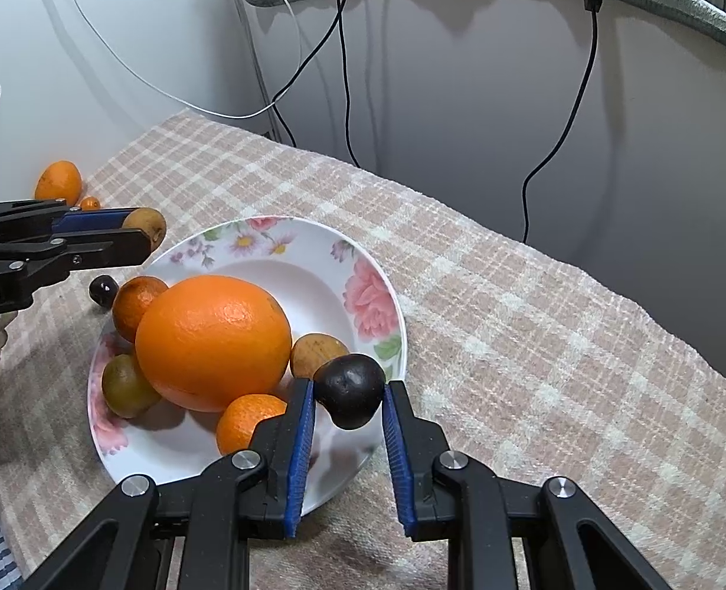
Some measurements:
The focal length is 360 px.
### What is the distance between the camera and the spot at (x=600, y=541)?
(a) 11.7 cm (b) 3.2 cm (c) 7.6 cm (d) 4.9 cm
d

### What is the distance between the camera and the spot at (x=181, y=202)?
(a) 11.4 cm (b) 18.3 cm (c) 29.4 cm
c

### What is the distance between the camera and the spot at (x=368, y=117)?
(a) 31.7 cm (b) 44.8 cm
b

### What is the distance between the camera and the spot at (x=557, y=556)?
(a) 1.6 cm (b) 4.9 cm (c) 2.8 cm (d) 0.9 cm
b

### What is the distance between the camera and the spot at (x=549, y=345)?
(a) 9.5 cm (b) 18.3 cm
b

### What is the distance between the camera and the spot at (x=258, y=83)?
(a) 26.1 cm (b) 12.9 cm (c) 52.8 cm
c

